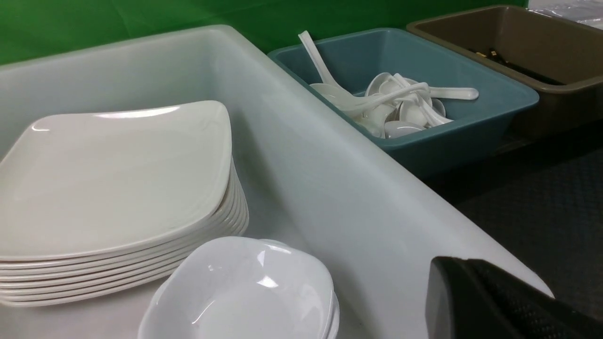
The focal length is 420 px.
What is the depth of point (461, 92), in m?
0.560
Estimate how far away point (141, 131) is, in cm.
51.0
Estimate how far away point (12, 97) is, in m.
0.487
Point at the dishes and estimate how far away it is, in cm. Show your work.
Pixel: (245, 291)
Opposite edges: (160, 287), (333, 287)
Size in the image = 333 - 160 = 173 px
Real size ~ 13.2 cm
Distance = focal length * real size / size in the image = 420 * 13.2 / 173 = 32.0 cm
